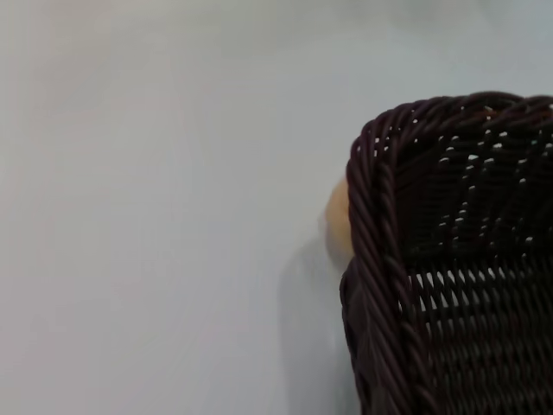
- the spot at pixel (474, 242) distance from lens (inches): 13.3
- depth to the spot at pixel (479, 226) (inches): 13.0
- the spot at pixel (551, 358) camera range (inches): 12.4
